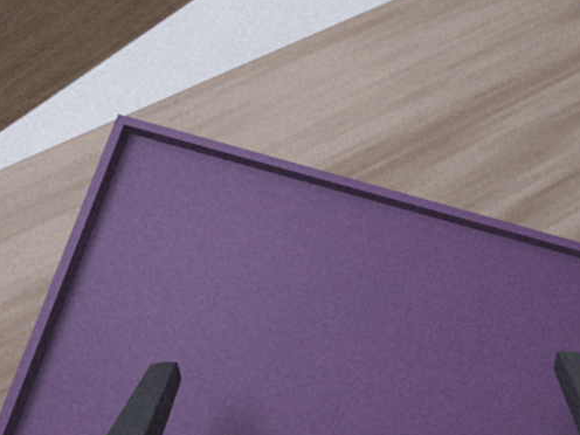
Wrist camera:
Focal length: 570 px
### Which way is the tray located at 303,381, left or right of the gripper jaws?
Left.

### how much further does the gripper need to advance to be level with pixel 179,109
103 mm.

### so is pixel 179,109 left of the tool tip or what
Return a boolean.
True

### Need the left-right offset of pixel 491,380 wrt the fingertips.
Right 45 mm.

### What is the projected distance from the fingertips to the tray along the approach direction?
32 mm.

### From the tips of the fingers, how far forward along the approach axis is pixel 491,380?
36 mm.

